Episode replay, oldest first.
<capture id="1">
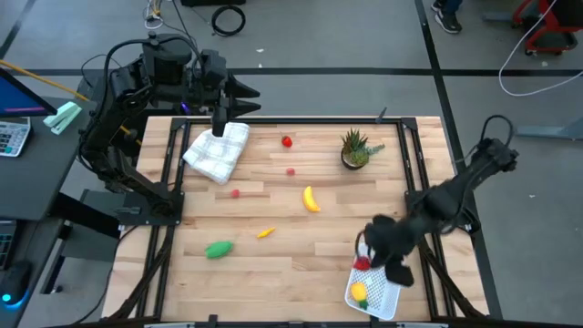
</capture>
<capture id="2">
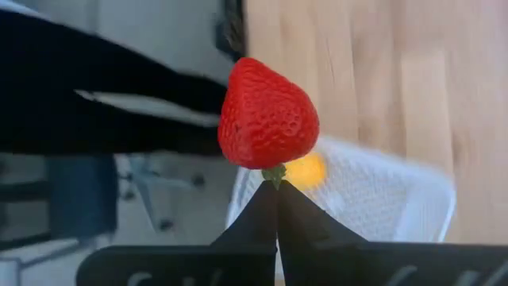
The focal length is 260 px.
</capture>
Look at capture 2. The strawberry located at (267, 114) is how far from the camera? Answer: Approximately 3.3 in
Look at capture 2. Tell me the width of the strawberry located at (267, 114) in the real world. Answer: Approximately 1.4 in
